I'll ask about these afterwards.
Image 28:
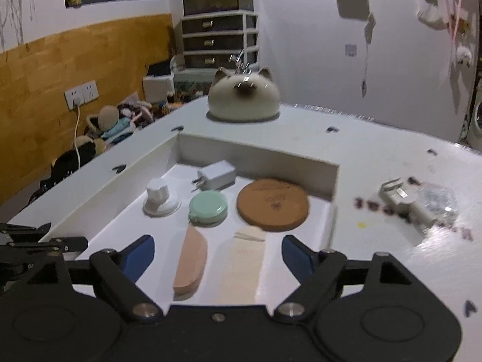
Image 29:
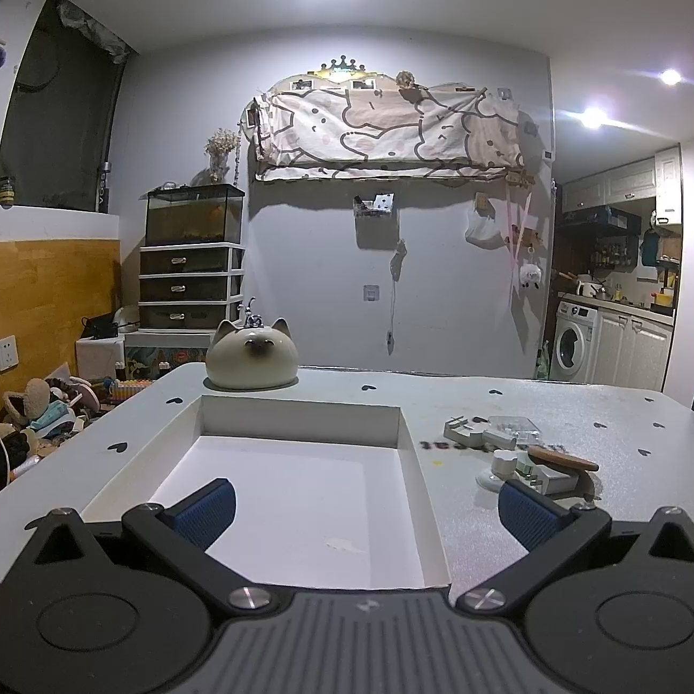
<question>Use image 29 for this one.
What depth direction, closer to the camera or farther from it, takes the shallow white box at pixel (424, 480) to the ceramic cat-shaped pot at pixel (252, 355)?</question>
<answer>farther</answer>
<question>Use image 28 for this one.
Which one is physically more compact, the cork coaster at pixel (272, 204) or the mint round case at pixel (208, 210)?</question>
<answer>mint round case</answer>
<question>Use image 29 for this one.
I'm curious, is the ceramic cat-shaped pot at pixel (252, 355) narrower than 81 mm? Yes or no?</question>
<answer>No</answer>
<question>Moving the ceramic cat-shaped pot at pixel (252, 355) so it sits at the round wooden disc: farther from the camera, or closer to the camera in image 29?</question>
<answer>closer</answer>
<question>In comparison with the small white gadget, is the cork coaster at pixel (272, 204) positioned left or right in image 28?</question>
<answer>left</answer>
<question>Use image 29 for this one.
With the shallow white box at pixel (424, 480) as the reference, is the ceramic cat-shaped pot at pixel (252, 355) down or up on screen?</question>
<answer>up</answer>
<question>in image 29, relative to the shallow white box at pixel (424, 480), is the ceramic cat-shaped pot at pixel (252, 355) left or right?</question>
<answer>left</answer>
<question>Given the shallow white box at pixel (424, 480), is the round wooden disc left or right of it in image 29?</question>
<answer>right</answer>
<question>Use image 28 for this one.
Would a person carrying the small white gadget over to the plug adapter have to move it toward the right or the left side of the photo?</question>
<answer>left</answer>
